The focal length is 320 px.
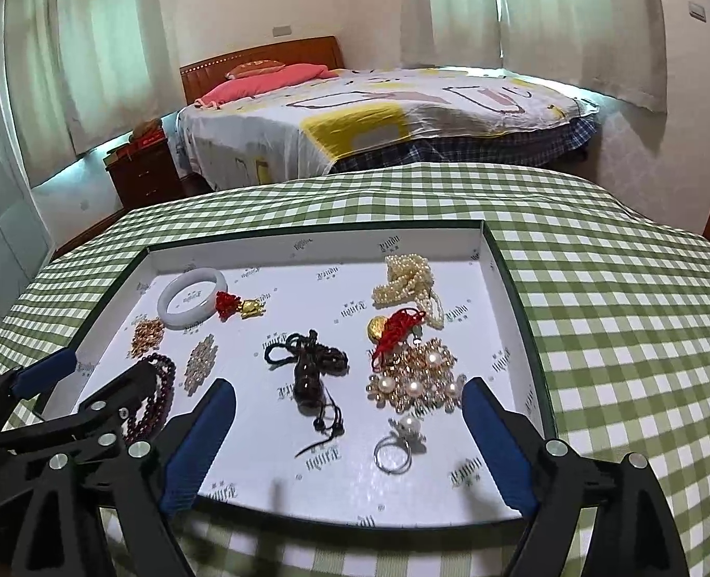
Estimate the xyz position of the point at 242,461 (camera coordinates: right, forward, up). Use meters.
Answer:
(-0.062, 0.150, -0.095)

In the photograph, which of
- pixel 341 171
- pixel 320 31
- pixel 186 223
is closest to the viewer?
pixel 186 223

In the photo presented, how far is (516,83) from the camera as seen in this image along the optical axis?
1.09 metres

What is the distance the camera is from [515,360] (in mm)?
166

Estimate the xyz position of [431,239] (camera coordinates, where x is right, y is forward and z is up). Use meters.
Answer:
(0.062, 0.254, 0.040)

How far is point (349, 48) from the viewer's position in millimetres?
2217

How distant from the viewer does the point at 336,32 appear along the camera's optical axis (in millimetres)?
2204

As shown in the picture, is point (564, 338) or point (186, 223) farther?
point (186, 223)

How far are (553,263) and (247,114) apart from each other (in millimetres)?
767

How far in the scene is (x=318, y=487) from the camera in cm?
13.7

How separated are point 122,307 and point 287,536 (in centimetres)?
25.9

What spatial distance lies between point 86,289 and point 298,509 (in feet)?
1.30

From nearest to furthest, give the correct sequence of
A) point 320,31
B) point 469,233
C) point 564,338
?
point 564,338 → point 469,233 → point 320,31

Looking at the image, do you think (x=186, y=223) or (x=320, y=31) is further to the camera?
(x=320, y=31)

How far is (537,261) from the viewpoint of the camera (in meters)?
0.25

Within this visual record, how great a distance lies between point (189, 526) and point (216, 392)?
0.11 meters

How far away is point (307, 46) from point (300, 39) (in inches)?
4.22

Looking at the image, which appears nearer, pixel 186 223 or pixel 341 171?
pixel 186 223

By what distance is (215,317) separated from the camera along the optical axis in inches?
9.53

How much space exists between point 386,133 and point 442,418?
1.824 ft

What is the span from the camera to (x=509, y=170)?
1.437 ft

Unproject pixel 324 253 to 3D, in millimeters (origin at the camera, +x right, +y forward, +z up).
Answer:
(-26, 273, 30)

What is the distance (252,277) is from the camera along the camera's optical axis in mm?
276
